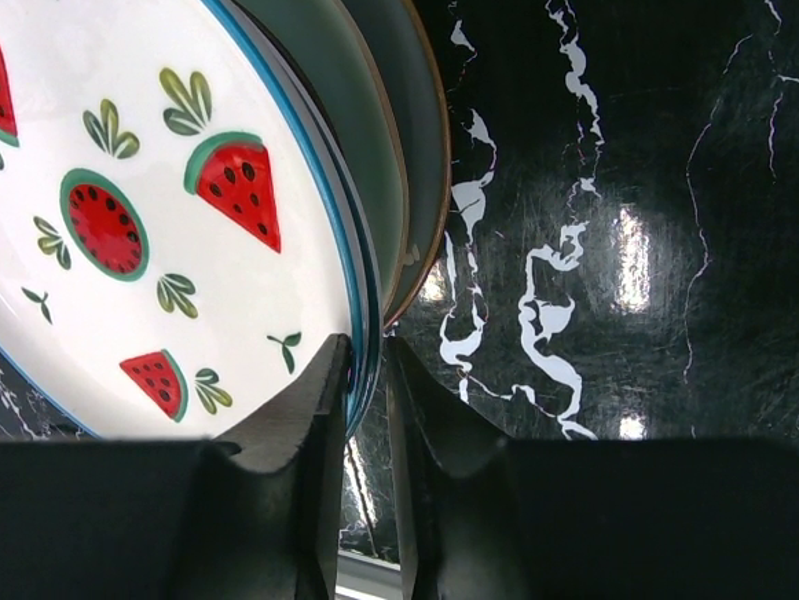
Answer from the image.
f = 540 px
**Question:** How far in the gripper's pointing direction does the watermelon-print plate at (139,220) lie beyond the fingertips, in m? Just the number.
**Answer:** 0.049

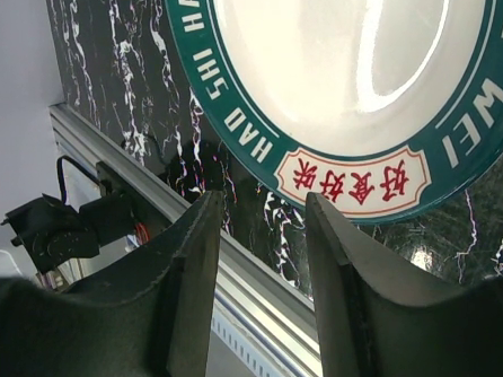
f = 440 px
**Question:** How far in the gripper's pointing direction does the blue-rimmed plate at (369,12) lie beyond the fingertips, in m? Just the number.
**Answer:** 0.079

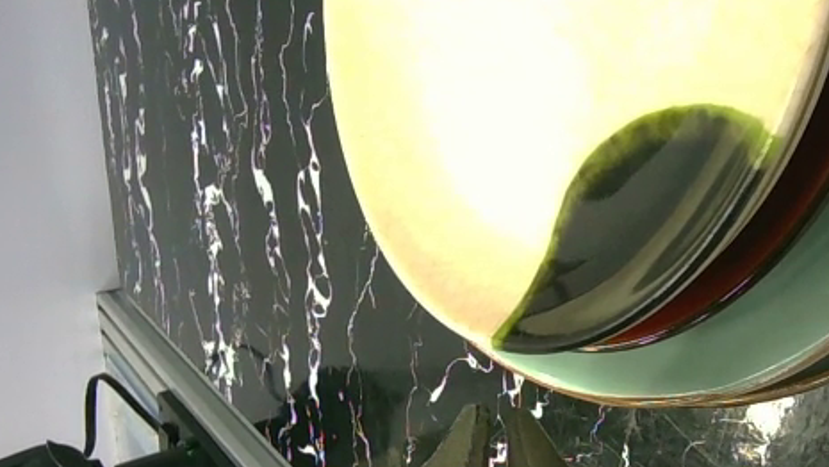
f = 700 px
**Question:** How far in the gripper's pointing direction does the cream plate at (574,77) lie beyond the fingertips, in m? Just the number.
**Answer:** 0.055

